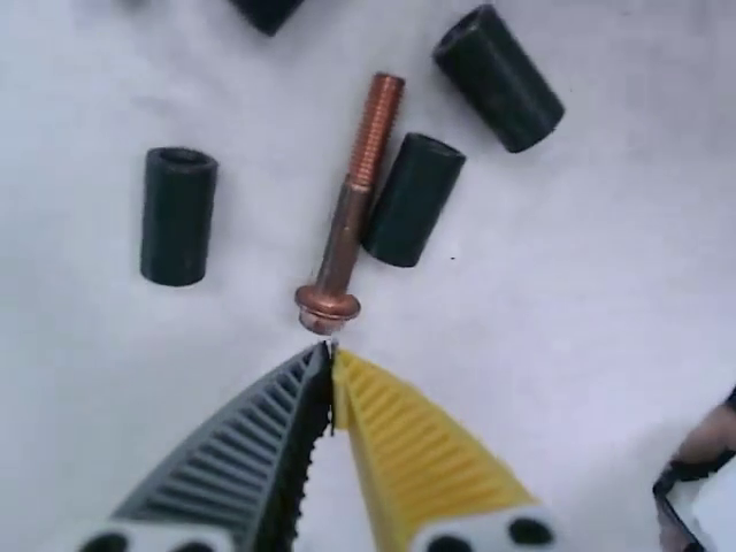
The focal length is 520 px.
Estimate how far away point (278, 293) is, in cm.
17.5
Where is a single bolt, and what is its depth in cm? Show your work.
Pixel: (351, 217)
Opposite edges: (321, 333), (372, 77)
Span in the image = √((372 − 321)² + (333 − 77)²) = 261 px
Physical span ≈ 7.9 cm
Depth = focal length × physical span ÷ span in the image = 520 × 7.9 ÷ 261 = 15.7 cm
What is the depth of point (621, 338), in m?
0.188
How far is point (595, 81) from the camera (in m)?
0.149
